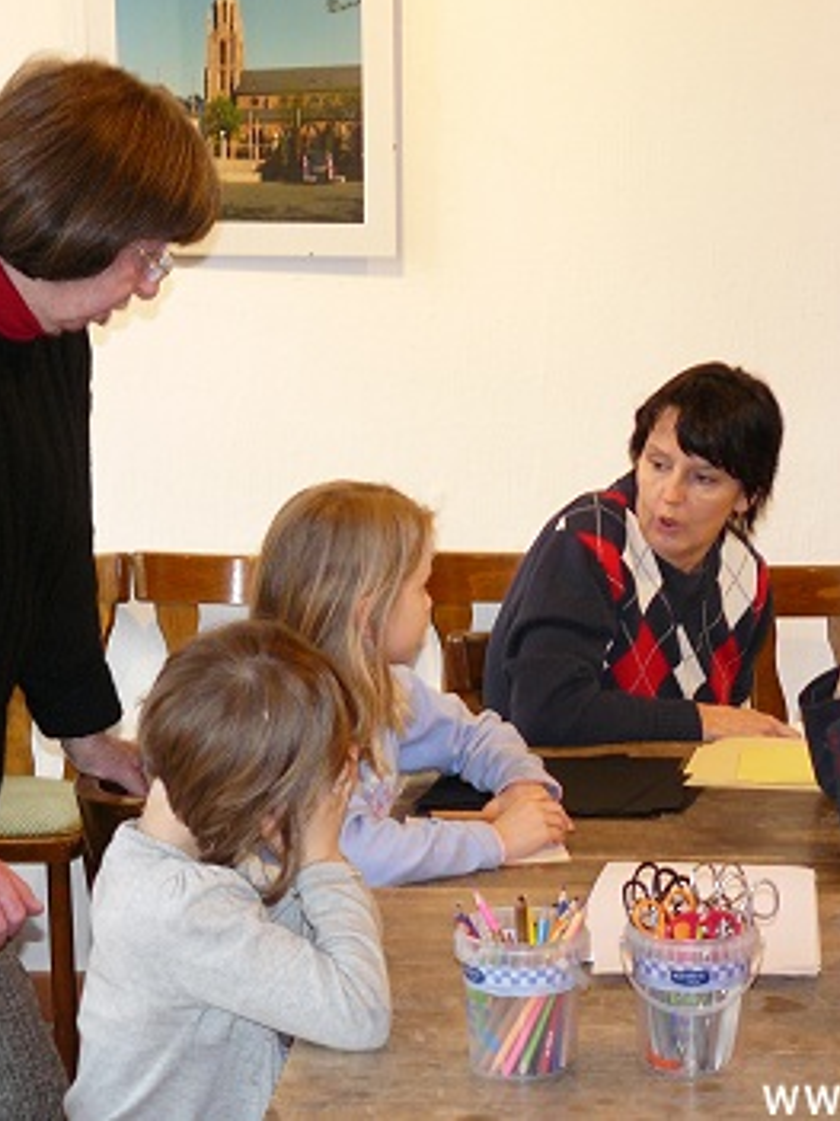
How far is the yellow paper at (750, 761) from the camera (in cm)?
272.1
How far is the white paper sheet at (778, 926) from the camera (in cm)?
194.5
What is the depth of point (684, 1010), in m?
1.600
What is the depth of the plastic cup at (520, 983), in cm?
160.1
